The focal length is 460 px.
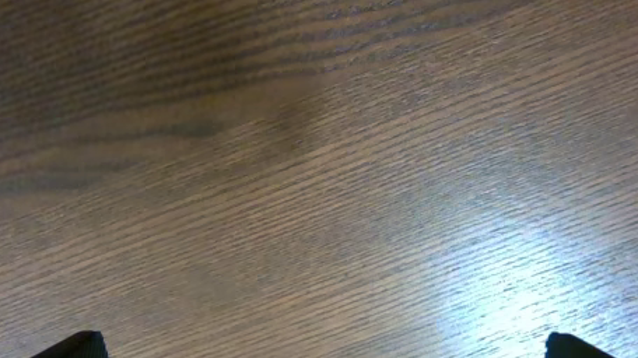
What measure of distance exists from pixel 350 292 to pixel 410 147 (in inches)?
2.44

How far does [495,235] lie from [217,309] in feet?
0.374

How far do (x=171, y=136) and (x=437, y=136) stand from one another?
99mm

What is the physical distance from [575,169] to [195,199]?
146 millimetres

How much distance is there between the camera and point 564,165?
0.173m

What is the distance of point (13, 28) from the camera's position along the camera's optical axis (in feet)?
0.524

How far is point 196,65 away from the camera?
6.45 inches

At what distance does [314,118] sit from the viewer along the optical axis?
168mm

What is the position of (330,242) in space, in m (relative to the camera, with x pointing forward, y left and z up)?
(0.176, -0.005, -0.025)

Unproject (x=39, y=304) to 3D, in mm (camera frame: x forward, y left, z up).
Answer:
(178, 111, -50)

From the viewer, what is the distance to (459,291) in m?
0.181

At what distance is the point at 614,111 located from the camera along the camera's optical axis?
170 mm

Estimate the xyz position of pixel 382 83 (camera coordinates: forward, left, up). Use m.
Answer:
(0.166, -0.023, 0.035)

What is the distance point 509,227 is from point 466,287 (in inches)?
1.16

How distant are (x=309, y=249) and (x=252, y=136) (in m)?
0.049

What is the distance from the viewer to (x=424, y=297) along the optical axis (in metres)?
0.181

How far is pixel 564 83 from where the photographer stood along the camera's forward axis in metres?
0.168

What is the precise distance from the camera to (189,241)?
0.175 meters
